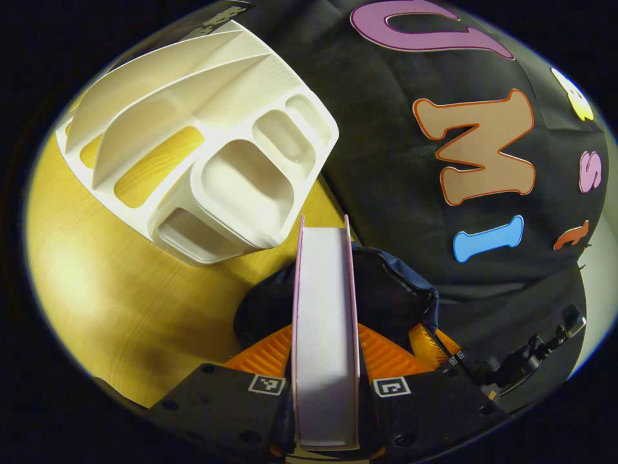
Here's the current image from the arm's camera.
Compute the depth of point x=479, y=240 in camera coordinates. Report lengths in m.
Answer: About 0.515 metres.
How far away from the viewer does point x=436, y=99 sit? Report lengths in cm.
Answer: About 26.6 centimetres.
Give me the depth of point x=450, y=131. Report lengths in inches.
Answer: About 12.0 inches.
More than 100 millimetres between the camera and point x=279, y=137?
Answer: Yes.
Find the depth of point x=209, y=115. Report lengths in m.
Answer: About 0.252 metres.
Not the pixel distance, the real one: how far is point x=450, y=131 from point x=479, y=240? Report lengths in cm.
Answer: About 44.3 centimetres.
